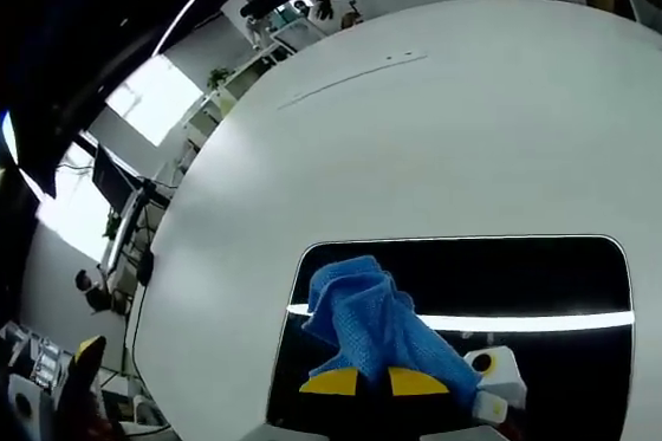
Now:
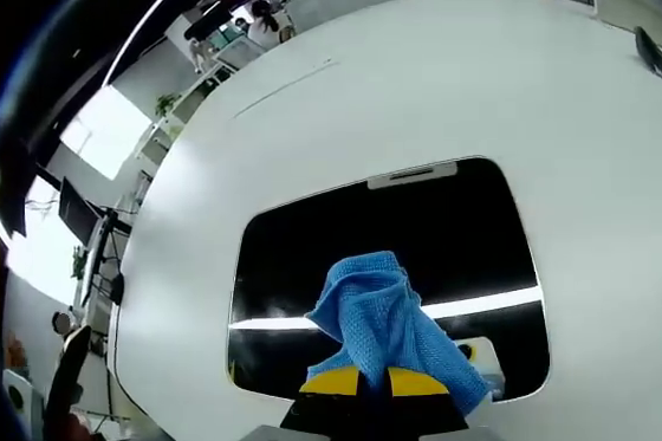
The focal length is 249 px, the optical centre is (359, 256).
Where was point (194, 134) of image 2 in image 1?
[246, 113]
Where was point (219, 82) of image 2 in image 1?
[275, 61]
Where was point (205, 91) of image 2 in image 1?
[259, 70]
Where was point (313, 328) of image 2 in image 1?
hidden
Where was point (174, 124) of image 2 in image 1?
[226, 98]
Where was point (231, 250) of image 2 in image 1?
[281, 269]
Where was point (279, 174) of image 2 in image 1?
[350, 186]
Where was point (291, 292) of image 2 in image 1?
hidden
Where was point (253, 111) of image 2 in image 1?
[316, 99]
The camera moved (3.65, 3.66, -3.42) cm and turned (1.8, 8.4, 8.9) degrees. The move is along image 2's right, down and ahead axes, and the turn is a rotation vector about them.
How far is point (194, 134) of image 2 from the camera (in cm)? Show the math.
Same point in image 1: (246, 113)
Lens distortion: too large to triangulate
Depth by eye ≈ 54.9 cm
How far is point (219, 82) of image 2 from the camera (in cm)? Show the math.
Same point in image 1: (275, 61)
Lens distortion: too large to triangulate
Depth by eye ≈ 255.3 cm
